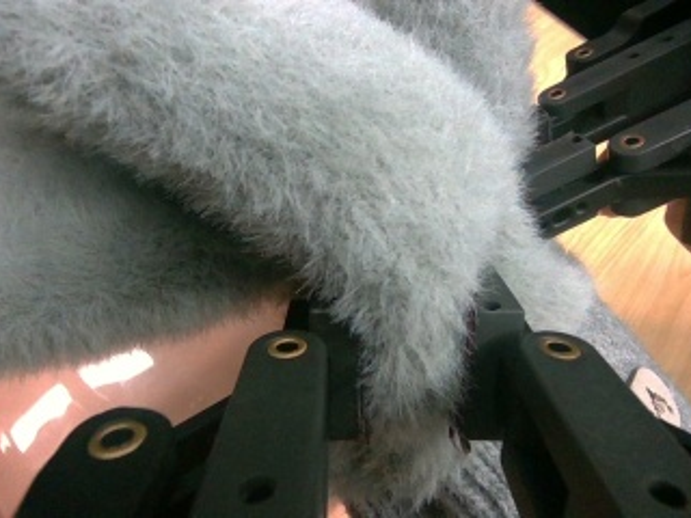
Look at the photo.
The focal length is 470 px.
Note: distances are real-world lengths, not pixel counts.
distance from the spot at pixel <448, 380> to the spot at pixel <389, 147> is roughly 4 cm
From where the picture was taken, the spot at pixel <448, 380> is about 8 cm away.
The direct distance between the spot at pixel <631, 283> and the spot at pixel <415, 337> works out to 34 cm.
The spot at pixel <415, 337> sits 8 cm from the camera.
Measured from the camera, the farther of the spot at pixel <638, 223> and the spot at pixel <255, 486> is the spot at pixel <638, 223>.
